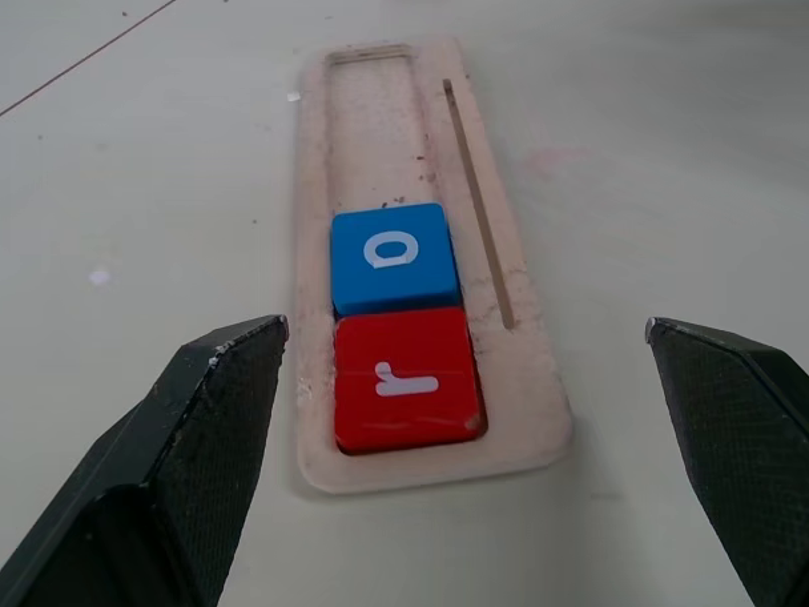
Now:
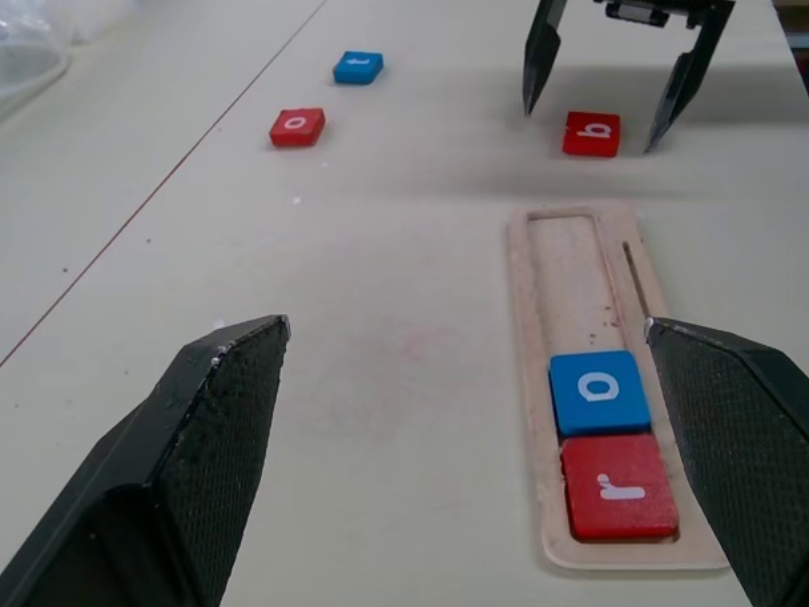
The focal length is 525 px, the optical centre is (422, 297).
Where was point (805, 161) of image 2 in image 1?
out of view
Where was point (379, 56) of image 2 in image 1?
out of view
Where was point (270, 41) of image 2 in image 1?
out of view
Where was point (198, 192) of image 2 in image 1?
out of view
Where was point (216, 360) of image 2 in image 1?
on the gripper
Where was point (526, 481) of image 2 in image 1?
hidden
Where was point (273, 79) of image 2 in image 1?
out of view
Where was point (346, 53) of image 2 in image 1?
out of view
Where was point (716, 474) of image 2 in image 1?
on the gripper
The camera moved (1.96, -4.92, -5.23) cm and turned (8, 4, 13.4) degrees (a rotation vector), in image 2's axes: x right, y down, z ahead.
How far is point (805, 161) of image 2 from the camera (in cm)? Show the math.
In image 1: out of view, so can't triangulate
Depth by eye ≈ 26.4 cm
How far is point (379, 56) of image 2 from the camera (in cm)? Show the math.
In image 1: out of view, so can't triangulate
Depth by eye ≈ 37.1 cm
